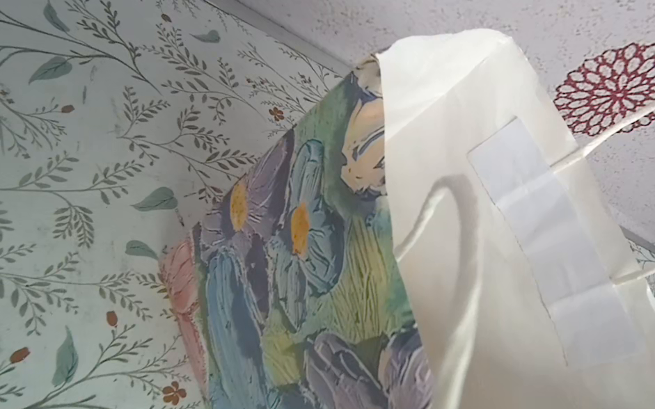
1. please estimate depth for point (x=211, y=286)
A rough figure will do. Write numbers in words.
thirty centimetres
2. Compute the depth of point (x=377, y=186) in camera coordinates. A rough figure will do. Write numbers in words.
fourteen centimetres
3. Find the distance between point (x=491, y=16) and the camera. A rough figure will do. Write numbers in words.
fifty centimetres
4. Which is farther from the spot the photo was taken from, point (x=429, y=47) or point (x=171, y=13)?
point (x=171, y=13)
5. Estimate, in the real 3D scene, the distance from point (x=136, y=181) to point (x=491, y=16). A rough figure will do. Write numbers in words.
thirty-nine centimetres
